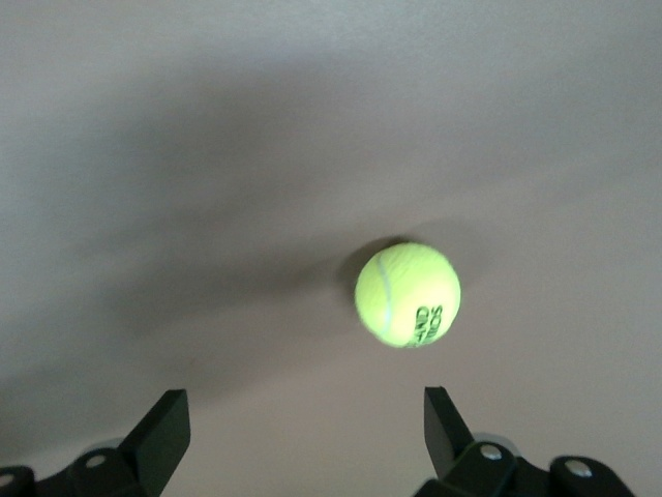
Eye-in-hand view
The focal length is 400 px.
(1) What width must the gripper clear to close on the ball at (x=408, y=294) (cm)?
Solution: About 6.9 centimeters across.
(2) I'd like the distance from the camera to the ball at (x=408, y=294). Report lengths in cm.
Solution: It's roughly 24.4 centimeters from the lens.
